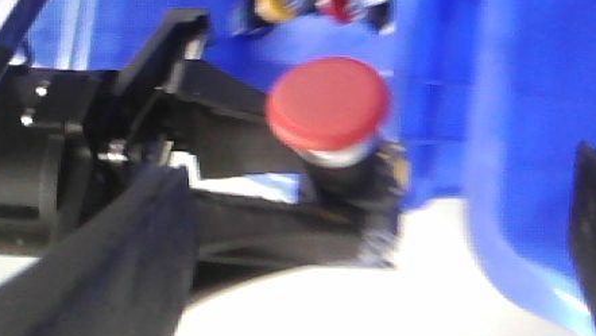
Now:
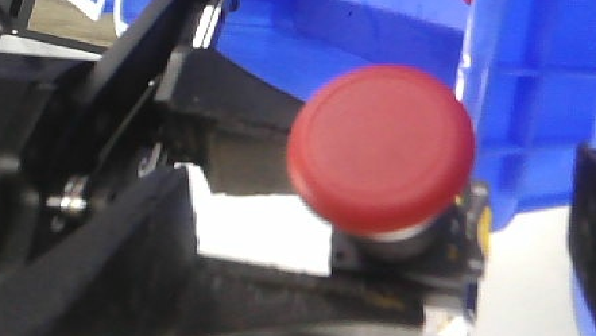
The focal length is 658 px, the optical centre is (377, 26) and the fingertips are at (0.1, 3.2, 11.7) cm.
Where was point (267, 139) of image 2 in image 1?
[248, 120]
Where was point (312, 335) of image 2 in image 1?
[285, 246]
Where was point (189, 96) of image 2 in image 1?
[190, 90]
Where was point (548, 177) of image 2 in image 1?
[454, 168]
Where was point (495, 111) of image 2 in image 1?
[412, 110]
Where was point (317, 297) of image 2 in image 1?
[290, 217]
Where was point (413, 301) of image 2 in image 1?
[355, 219]
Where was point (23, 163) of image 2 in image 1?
[83, 127]
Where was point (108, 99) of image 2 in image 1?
[131, 96]
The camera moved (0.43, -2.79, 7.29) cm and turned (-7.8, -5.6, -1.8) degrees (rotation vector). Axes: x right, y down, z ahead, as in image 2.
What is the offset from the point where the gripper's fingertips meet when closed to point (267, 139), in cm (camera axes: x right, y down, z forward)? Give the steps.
Same point in image 1: (248, 120)
Lens distortion: small
Without the rotation = (248, 120) rotated by (7.8, 5.6, 1.8) degrees = (313, 26)
Shift in y = 26 − 139 = -113 px
Pixels from centre = 26 − 26 = 0 px
Depth = (focal length × move down − pixels from centre × move ahead) ÷ shift = (658 × (-2.79) − 0 × 7.29) ÷ (-113) = (-1835.82 − 0) ÷ (-113) = -1835.82 ÷ (-113) = 16.2 cm
Right of the camera = (x − centre x) × depth ÷ focal length = (267 − 377) × 16.2 ÷ 658 = -2.7 cm
Down from the camera = (y − centre y) × depth ÷ focal length = (139 − 26) × 16.2 ÷ 658 = 2.8 cm
From the fingertips = (right, down, depth) − fingertips = (-2.7, 2.8, 16.2) − (0.1, 3.2, 11.7) = (-2.8, -0.4, 4.5) cm
Between the fingers? no
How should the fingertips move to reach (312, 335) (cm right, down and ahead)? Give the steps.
Same point in image 1: (285, 246)
Lens distortion: small
Without the rotation = (285, 246) rotated by (7.8, 5.6, 1.8) degrees = (347, 147)
Shift in y = 147 − 335 = -188 px
Pixels from centre = 147 − 26 = 121 px
Depth = (focal length × move down − pixels from centre × move ahead) ÷ shift = (658 × (-2.79) − 121 × 7.29) ÷ (-188) = (-1835.82 − 882.09) ÷ (-188) = -2717.91 ÷ (-188) = 14.5 cm
Right of the camera = (x − centre x) × depth ÷ focal length = (312 − 377) × 14.5 ÷ 658 = -1.4 cm
Down from the camera = (y − centre y) × depth ÷ focal length = (335 − 26) × 14.5 ÷ 658 = 6.8 cm
From the fingertips = (right, down, depth) − fingertips = (-1.4, 6.8, 14.5) − (0.1, 3.2, 11.7) = (-1.5, 3.6, 2.8) cm
Between the fingers? no
